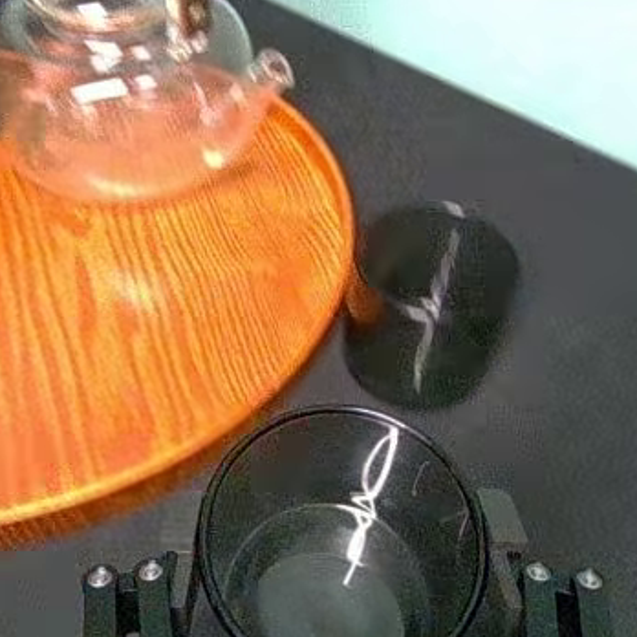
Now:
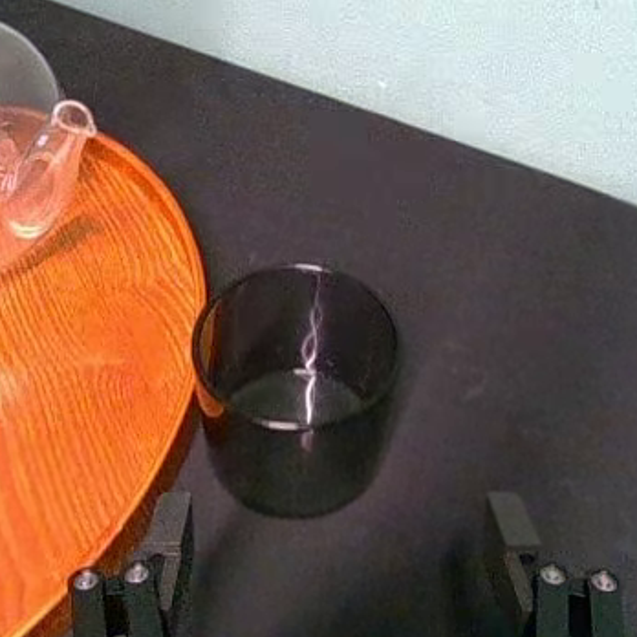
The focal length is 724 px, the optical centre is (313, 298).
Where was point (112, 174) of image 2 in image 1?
[277, 131]
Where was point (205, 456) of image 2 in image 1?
[340, 350]
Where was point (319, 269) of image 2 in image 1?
[462, 215]
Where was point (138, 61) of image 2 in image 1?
[302, 42]
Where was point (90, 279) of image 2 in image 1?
[255, 208]
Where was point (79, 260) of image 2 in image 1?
[246, 193]
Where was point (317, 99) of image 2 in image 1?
[457, 91]
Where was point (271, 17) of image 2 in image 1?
[427, 15]
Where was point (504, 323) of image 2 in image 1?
[604, 289]
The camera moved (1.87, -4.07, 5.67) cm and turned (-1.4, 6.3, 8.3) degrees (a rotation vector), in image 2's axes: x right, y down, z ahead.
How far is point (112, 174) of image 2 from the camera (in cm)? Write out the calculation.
Match in image 1: (277, 131)
Lens distortion: small
With the camera's turn undone = (277, 131) rotated by (1.4, -6.3, -8.3) degrees = (171, 123)
Parallax in x = 171 - 112 = 59 px
Pixels from centre = 171 - 313 = -142 px
Depth = (focal length * move right - pixels from centre * move ahead) / parallax = (724 * 1.87 - (-142) * 5.67) / 59 = (1353.88 - (-805.14)) / 59 = 2159.02 / 59 = 36.6 cm
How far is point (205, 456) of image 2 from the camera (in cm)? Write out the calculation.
Match in image 1: (340, 350)
Lens distortion: small
With the camera's turn undone = (340, 350) rotated by (1.4, -6.3, -8.3) degrees = (267, 334)
Parallax in y = 334 - 456 = -122 px
Pixels from centre = 334 - 298 = 36 px
Depth = (focal length * move down - pixels from centre * move ahead) / parallax = (724 * (-4.07) - 36 * 5.67) / (-122) = (-2946.68 - 204.12) / (-122) = -3150.8 / (-122) = 25.8 cm
